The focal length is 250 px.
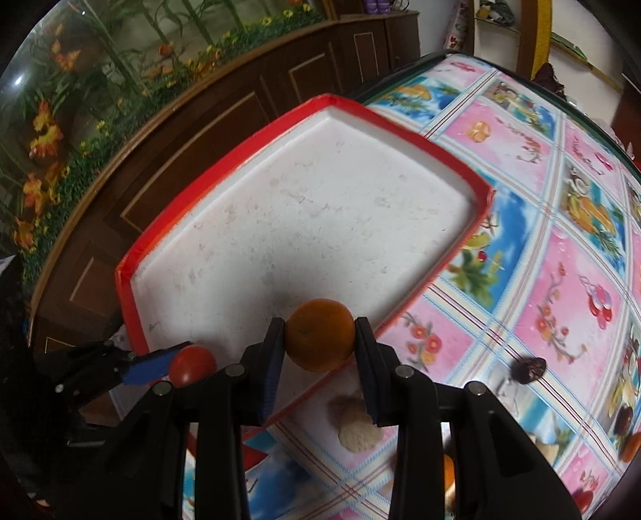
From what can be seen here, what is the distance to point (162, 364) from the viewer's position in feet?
0.410

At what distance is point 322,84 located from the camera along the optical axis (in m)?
0.935

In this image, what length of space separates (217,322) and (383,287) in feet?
0.414

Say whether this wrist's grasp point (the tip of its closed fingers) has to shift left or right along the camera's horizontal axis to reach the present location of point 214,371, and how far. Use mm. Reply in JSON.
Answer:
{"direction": "left", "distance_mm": 67}

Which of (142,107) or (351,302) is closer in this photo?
(351,302)

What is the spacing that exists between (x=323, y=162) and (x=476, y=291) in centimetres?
17.0

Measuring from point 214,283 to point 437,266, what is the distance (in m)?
0.169

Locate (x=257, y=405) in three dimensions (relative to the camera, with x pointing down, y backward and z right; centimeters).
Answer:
(4.4, -6.5, -1.8)

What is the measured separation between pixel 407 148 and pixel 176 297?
0.805ft

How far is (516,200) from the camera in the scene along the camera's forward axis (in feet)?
0.543

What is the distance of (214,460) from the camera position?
1.59 inches

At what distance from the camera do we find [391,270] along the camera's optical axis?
6.53 inches

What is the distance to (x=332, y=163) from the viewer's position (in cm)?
21.3

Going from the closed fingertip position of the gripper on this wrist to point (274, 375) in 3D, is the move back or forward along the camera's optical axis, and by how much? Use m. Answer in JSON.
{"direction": "back", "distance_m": 0.041}

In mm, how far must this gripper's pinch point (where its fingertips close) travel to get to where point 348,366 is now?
40

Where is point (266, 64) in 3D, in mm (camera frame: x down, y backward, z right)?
(-752, -688, -193)

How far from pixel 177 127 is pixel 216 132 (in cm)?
15.6

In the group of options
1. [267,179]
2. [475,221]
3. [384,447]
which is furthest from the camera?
[267,179]

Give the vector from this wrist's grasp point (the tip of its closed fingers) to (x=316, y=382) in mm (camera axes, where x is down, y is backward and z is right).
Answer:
(37, -10, -2)

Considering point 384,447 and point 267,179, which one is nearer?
point 384,447

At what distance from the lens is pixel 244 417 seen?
63mm

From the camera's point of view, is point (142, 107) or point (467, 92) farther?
point (142, 107)

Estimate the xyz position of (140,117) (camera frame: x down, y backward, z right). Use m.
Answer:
(-0.474, -0.532, -0.570)

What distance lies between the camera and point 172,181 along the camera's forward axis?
0.723 meters

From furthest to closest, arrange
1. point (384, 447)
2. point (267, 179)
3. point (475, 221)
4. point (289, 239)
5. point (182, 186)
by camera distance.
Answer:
1. point (182, 186)
2. point (267, 179)
3. point (289, 239)
4. point (475, 221)
5. point (384, 447)

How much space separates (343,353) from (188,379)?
9.4cm

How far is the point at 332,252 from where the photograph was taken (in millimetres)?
179
